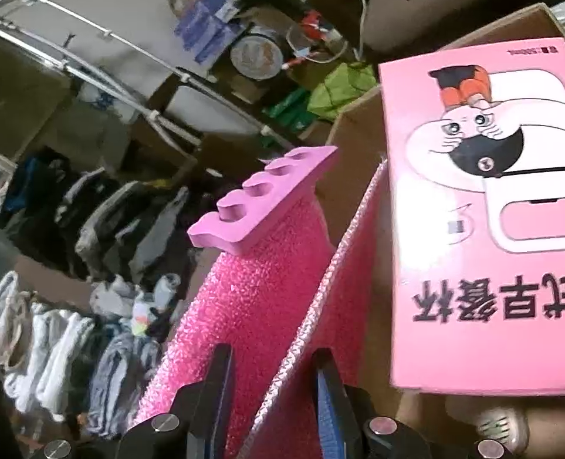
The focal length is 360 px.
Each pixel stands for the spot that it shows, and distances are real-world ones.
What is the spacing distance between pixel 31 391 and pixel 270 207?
791 mm

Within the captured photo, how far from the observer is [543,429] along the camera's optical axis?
0.502ft

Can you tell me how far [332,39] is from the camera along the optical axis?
3.671 feet

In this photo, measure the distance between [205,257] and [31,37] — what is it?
0.961m

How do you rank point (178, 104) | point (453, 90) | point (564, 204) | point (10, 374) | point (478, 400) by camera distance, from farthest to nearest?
point (178, 104), point (10, 374), point (478, 400), point (453, 90), point (564, 204)

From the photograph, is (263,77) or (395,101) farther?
(263,77)

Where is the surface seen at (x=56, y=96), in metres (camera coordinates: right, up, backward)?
(-1.071, 0.665, -1.405)

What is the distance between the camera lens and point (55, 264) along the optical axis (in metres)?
1.015

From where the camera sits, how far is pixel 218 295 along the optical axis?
0.438 ft

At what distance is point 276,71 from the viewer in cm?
153.7

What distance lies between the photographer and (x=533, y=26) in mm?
155

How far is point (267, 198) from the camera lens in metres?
0.161

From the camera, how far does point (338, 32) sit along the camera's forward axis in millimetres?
1098

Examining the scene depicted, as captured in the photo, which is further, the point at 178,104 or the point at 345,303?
the point at 178,104

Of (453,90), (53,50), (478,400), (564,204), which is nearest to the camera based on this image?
(564,204)

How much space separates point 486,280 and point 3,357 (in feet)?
2.937

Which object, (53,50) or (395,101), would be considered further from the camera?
(53,50)

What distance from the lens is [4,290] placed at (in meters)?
0.664

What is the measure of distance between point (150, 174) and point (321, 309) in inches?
48.29

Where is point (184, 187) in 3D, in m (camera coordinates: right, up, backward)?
(-0.262, 0.115, -0.945)

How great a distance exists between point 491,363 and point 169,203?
2.966ft

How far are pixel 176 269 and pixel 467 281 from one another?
0.801m

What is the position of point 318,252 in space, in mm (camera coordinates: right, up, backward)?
(16, -10, -157)
